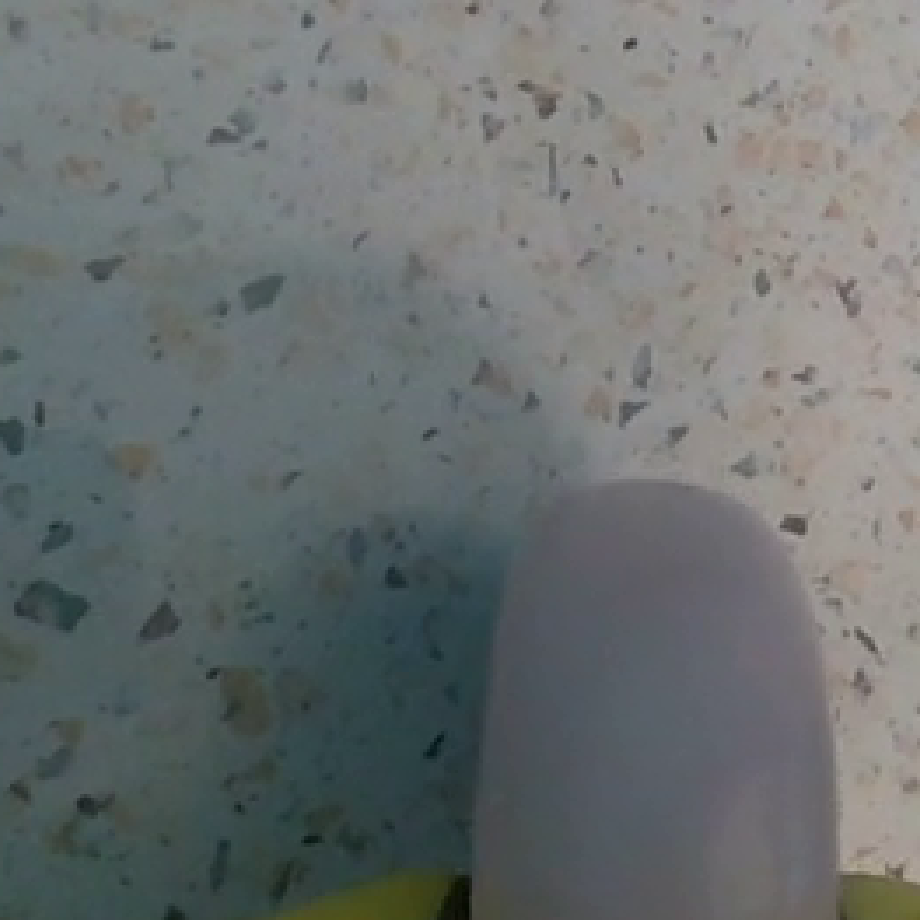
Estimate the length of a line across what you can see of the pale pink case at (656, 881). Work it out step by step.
True span ≈ 2.2 cm
Edge pixels: (473, 881), (837, 881)
Span in the image = 837 - 473 = 364 px
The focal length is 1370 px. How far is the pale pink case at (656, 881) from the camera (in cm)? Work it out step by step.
Distance = focal length · true span / span in the image = 1370 · 2.2 / 364 = 8.3 cm
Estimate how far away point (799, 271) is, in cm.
13.0
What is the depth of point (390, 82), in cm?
11.3
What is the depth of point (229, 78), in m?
0.107
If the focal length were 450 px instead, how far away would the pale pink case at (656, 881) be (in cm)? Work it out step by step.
Distance = focal length · true span / span in the image = 450 · 2.2 / 364 = 2.7 cm
